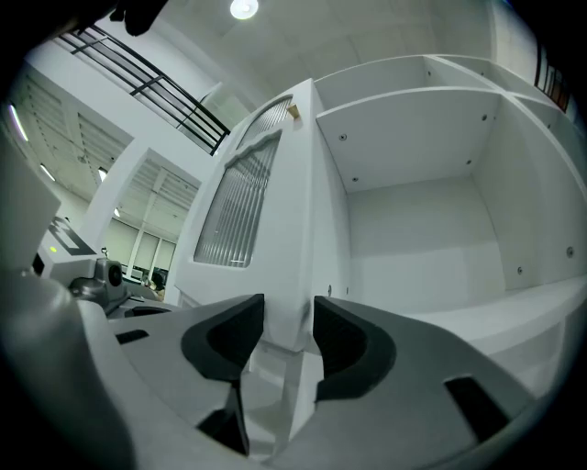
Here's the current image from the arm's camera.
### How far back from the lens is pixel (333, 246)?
About 15.8 centimeters from the camera.

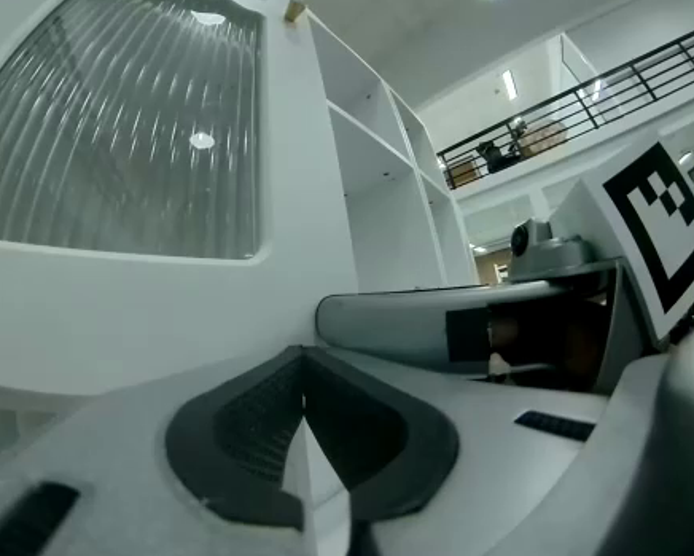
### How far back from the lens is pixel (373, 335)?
About 10.7 centimeters from the camera.

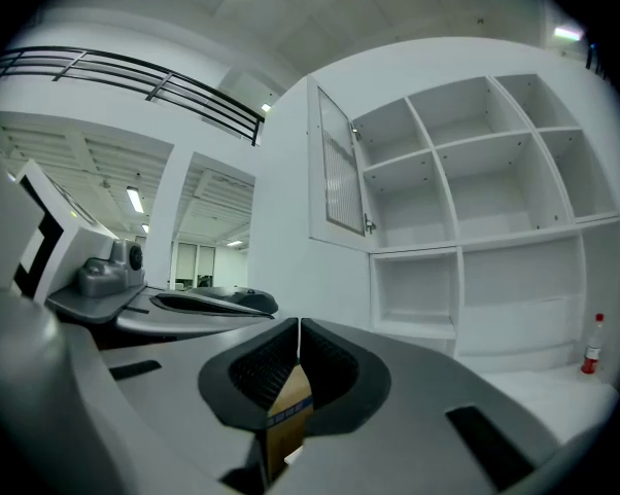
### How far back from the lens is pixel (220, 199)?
About 251.7 centimeters from the camera.

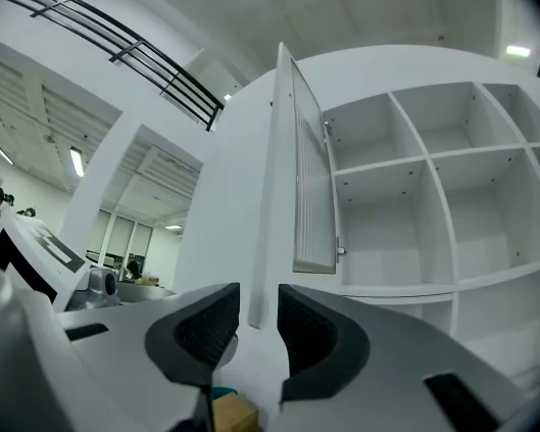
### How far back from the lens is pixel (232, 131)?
About 145.8 centimeters from the camera.

